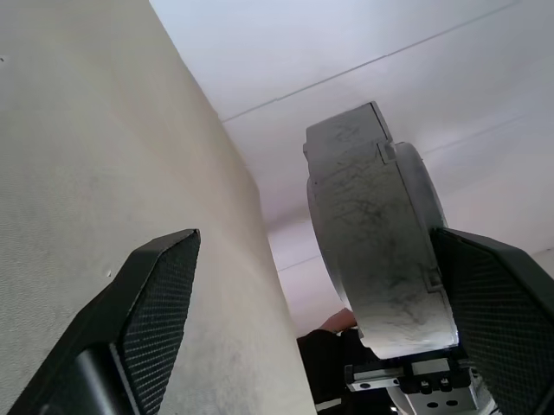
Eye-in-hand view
Q1. I'm wondering how far the point at (67, 206) is from the point at (53, 203). (in cm) Return JSON.
A1. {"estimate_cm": 1.0}

Q2. The point at (169, 33) is how far from the point at (431, 186), in cm? Return JSON.
A2. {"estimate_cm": 67.6}

Q3. Is the point at (67, 206) in front of the point at (431, 186), as seen from the camera? Return JSON.
A3. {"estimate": false}

Q4. Is the point at (53, 203) out past 40 cm from the camera? Return JSON.
A4. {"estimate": false}

Q5. How far does the camera sit from the point at (477, 294), in cm? Return JSON.
A5. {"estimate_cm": 7.8}

